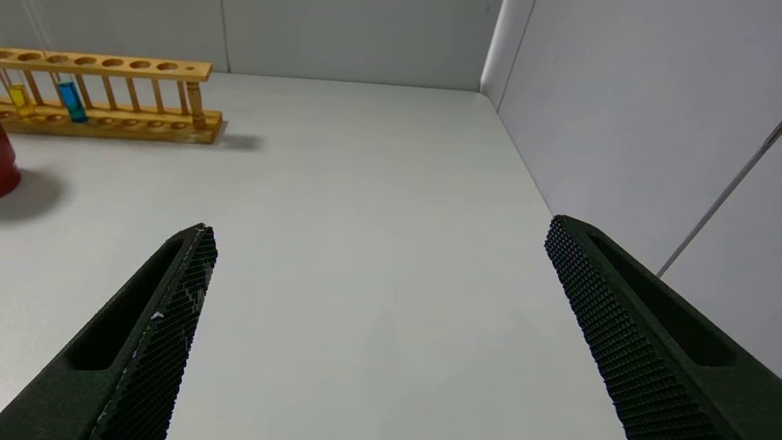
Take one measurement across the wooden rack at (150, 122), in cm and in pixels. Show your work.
Actual size ≈ 9.3 cm
Edge pixels: (76, 135), (82, 53)
Apparent size = sqrt((82 - 76)^2 + (135 - 53)^2) = 82 px
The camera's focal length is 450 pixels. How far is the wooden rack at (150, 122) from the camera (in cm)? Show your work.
Distance from the camera = focal length * actual size / apparent size = 450 * 9.3 / 82 = 51.0 cm
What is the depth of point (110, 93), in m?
0.528
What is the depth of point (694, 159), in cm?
30.9
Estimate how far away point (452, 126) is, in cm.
62.8
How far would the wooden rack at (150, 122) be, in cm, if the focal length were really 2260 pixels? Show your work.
Distance from the camera = focal length * actual size / apparent size = 2260 * 9.3 / 82 = 256.3 cm
